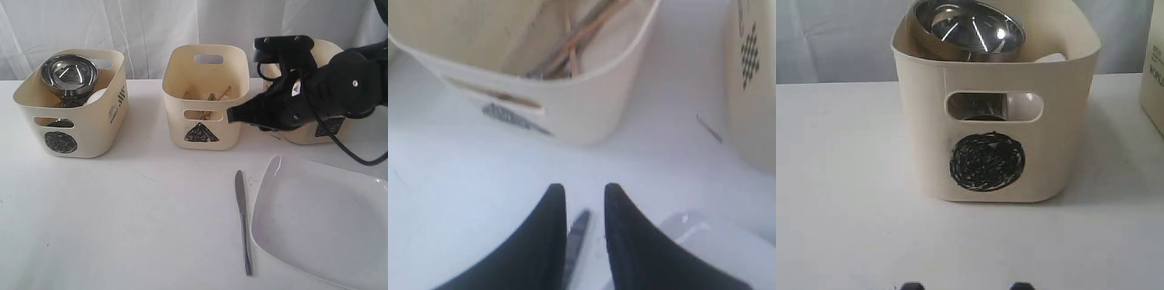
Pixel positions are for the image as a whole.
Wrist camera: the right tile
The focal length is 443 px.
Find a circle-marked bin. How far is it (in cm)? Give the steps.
Pixel: (990, 171)
Endpoints: (902, 101), (1085, 101)
Apparent size = 1085 - 902 = 183 px
True size ≈ 14.8 cm
Depth = focal length * true size / apparent size = 443 * 14.8 / 183 = 35.8 cm
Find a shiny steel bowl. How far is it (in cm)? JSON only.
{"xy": [967, 27], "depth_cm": 48.4}
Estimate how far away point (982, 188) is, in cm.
39.8
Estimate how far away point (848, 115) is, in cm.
59.9
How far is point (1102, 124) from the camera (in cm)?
56.5
